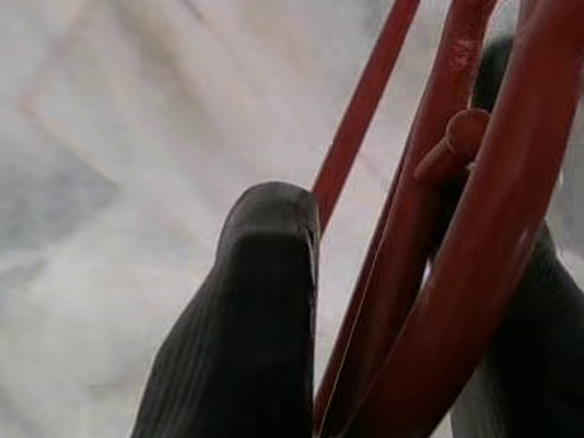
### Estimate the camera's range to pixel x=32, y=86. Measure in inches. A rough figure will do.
Roughly 27 in.

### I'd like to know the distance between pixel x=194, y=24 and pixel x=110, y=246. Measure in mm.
About 274 mm, straight-line.

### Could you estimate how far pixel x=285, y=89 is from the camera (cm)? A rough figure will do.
I'd estimate 65 cm.

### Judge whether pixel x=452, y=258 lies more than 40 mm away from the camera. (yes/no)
yes

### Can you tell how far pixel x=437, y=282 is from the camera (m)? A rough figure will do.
Looks like 0.06 m.

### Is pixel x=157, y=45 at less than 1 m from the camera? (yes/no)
yes

